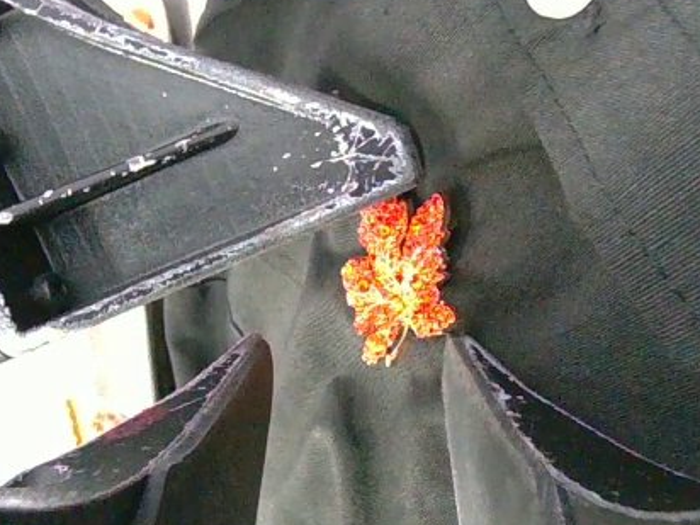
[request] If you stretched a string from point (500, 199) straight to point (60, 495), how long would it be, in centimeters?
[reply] 9.0 cm.
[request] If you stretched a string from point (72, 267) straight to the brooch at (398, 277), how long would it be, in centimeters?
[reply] 6.8 cm.
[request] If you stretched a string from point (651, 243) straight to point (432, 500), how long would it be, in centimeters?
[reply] 8.9 cm.
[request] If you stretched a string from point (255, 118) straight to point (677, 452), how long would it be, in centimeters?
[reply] 9.2 cm.
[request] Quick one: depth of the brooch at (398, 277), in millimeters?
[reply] 151 mm.
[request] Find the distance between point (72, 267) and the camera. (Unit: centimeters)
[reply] 13.4 cm.
